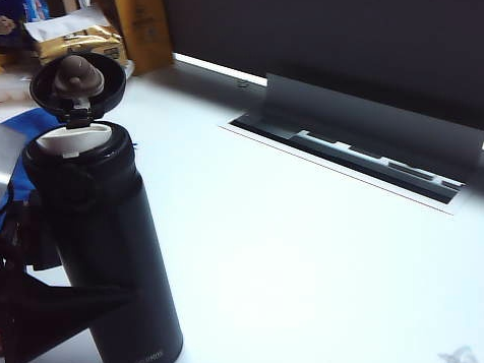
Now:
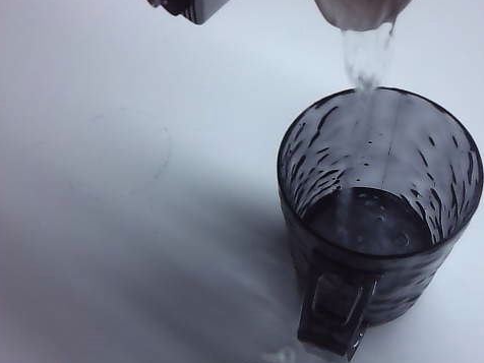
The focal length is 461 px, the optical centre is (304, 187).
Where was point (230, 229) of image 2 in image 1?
out of view
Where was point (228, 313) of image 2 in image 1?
out of view
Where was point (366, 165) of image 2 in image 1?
out of view
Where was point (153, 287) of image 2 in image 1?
out of view
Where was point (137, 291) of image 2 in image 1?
out of view
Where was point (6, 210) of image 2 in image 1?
out of view
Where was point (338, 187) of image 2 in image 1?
out of view
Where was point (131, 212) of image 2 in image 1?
out of view
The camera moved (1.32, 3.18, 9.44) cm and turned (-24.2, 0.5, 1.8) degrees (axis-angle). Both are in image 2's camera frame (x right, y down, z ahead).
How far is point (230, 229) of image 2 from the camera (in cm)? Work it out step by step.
In image 1: out of view, so can't triangulate
Estimated depth ≈ 26.9 cm
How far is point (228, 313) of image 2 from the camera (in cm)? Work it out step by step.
In image 1: out of view, so can't triangulate
Estimated depth ≈ 24.4 cm
